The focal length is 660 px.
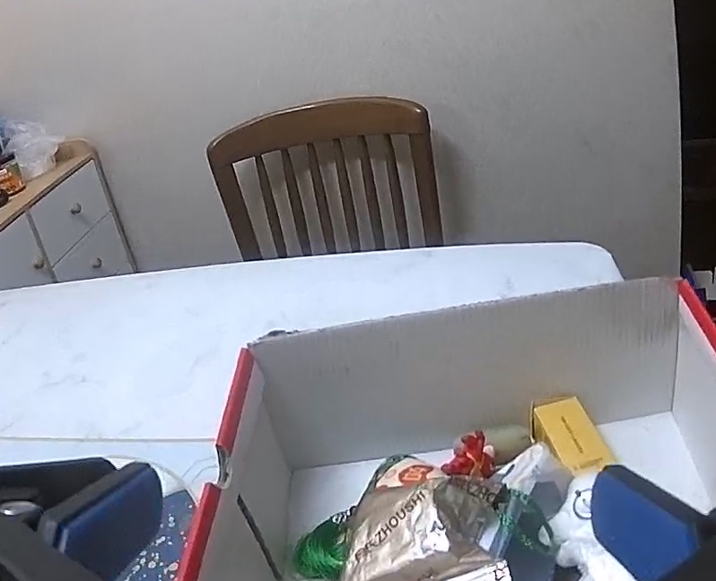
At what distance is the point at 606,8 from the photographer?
116.8cm

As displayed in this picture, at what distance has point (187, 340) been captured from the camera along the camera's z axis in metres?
0.66

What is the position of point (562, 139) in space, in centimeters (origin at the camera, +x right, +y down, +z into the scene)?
(42.0, -31.6, 132.1)

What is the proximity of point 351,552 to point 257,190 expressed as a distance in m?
1.17

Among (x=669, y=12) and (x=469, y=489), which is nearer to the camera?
(x=469, y=489)

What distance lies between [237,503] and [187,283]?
0.47m

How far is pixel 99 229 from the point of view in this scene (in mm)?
1467

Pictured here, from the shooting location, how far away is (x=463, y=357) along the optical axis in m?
0.42

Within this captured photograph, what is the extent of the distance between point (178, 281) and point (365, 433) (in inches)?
16.57

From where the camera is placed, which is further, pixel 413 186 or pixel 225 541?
pixel 413 186

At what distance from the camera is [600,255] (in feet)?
2.09

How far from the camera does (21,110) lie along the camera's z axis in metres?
1.44

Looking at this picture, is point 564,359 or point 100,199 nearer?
point 564,359

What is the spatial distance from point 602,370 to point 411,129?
2.964ft

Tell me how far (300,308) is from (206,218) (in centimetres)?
92.4

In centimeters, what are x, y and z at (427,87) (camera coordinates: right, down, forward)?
(13.8, -41.1, 130.8)

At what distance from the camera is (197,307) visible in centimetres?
71.5

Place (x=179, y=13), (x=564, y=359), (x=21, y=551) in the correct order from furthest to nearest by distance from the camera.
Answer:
(x=179, y=13) > (x=564, y=359) > (x=21, y=551)

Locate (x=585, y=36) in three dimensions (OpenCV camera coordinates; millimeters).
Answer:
(444, -506, 1203)

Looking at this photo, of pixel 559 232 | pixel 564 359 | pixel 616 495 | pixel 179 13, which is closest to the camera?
pixel 616 495

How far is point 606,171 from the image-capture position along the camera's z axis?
1.34 meters

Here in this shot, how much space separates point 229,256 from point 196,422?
106.4 cm

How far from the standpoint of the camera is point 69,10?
130.4cm
